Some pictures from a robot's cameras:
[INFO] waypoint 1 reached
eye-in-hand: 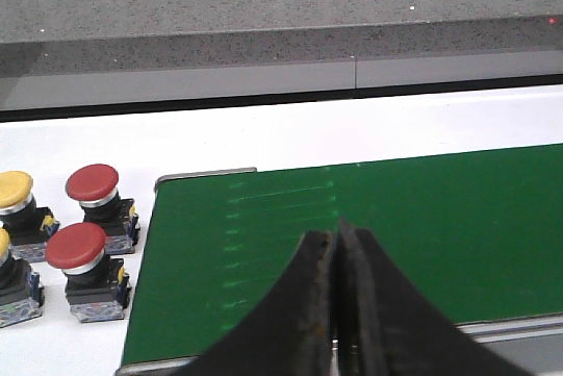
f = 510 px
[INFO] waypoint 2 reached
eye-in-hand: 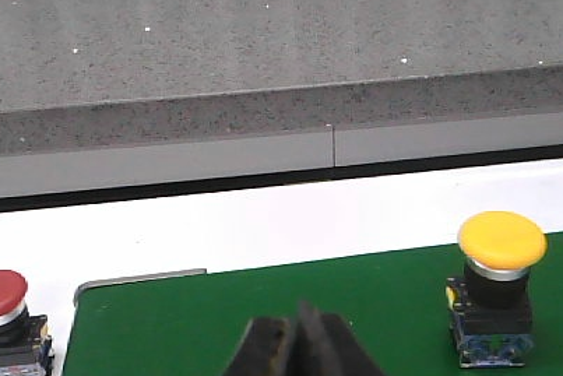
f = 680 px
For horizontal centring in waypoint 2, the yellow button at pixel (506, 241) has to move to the left.
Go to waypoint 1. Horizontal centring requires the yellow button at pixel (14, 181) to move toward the right.
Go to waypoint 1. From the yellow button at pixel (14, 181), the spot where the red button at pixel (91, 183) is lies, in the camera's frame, 5.9 cm to the right, 0.1 cm down and 0.3 cm back.
